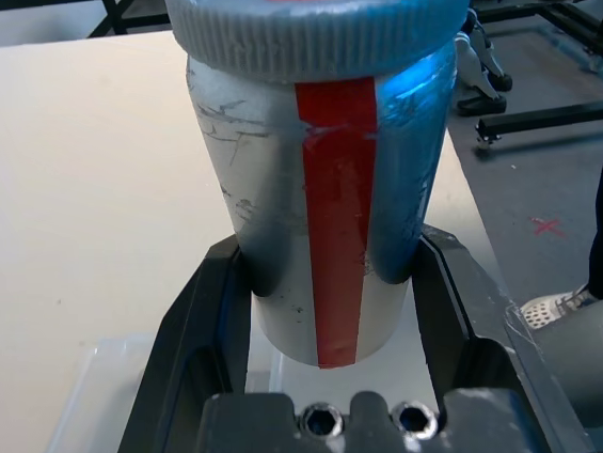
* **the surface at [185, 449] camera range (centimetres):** 7.0
